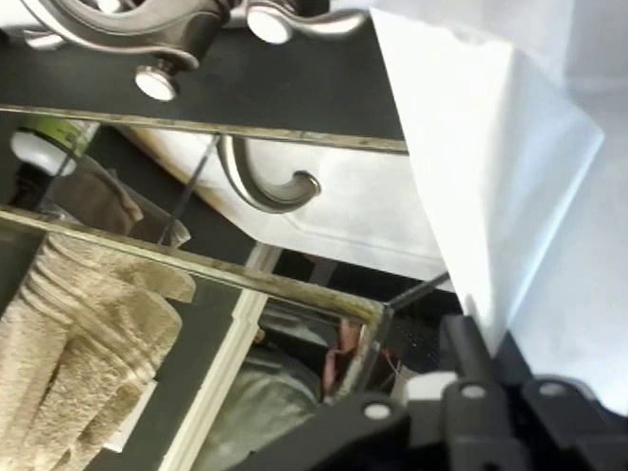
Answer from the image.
The distance between the camera and the spot at x=64, y=85 comes out to 63.8 centimeters.
The distance from the camera to the spot at x=132, y=203 minus the distance to the spot at x=375, y=111 comes out to 45.8 centimeters.
Measured from the camera, the spot at x=372, y=457 is 11.2 centimeters away.
The scene depth at the spot at x=520, y=280 is 15.4 centimeters.
From the viewpoint of this photo, the spot at x=523, y=320 is 15.7 centimeters away.
